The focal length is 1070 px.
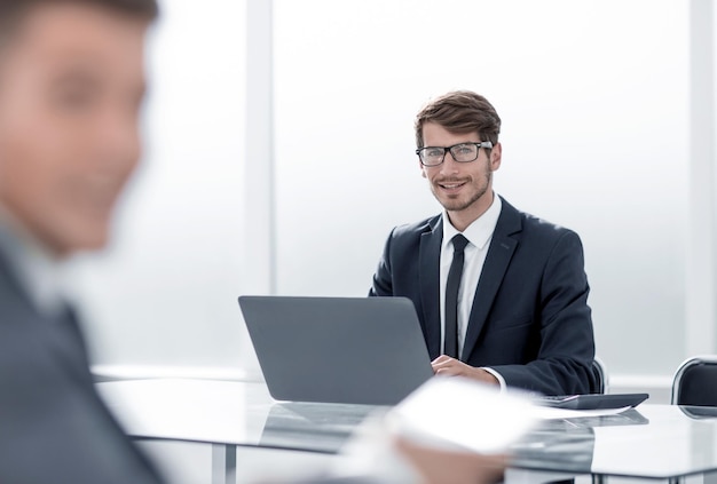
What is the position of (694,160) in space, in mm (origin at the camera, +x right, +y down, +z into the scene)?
(1432, -346, 4547)

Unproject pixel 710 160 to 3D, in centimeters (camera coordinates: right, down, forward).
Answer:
(149, -34, 451)

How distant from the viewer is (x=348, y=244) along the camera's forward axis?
5.31m

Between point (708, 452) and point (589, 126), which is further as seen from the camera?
point (589, 126)

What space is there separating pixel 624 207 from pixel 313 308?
9.01 ft

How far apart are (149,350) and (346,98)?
1.70m

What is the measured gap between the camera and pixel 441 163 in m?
3.29

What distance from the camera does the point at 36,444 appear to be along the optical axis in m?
0.46

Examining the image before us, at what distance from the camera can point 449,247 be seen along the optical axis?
10.7 feet

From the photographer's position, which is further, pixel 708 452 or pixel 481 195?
pixel 481 195

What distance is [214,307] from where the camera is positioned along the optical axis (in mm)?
5566

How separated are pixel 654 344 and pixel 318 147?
1.89 meters

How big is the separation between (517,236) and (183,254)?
2.83m

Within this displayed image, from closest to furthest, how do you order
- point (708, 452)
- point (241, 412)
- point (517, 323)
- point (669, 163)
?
point (708, 452) < point (241, 412) < point (517, 323) < point (669, 163)

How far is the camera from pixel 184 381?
344 cm

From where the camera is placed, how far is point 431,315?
10.3 ft

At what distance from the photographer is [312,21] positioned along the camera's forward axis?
5332mm

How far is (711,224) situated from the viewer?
453 centimetres

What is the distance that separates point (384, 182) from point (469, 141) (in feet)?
6.34

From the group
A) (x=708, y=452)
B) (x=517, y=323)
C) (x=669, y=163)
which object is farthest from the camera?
(x=669, y=163)

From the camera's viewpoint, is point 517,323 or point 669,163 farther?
point 669,163

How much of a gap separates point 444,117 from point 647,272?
1835 mm

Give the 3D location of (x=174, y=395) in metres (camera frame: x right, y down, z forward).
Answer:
(-0.51, 0.43, 2.96)
